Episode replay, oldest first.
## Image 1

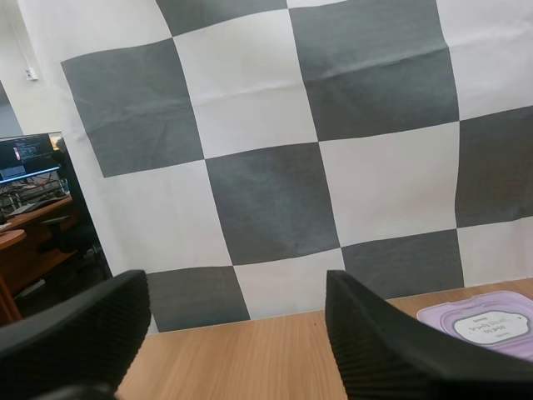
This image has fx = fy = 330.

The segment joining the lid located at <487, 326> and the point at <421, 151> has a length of 19.6 centimeters.
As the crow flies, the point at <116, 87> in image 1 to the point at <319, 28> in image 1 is 26.4 centimeters.
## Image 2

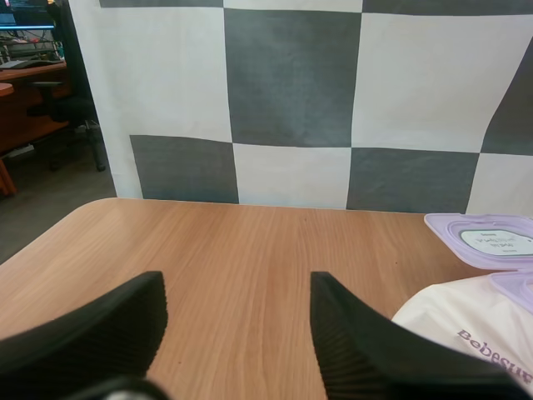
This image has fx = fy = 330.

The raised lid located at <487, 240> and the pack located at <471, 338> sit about 9.2 centimeters from each other.
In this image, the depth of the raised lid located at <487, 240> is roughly 24.2 centimeters.
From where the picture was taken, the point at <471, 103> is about 35.0 centimeters away.
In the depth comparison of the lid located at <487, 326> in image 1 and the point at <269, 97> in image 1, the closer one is the lid located at <487, 326> in image 1.
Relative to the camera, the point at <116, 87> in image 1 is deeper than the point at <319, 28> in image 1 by 7.2 centimeters.
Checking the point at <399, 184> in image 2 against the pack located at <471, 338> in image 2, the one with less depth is the pack located at <471, 338> in image 2.
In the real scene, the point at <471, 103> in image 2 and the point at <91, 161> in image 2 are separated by 226.6 centimeters, point to point.
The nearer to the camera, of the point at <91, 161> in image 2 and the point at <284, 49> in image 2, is the point at <284, 49> in image 2.
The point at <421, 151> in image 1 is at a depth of 37.6 centimeters.
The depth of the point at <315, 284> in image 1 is 45.2 centimeters.
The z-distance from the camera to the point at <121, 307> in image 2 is 8.4 centimeters.
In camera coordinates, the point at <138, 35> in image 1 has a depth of 39.4 centimeters.
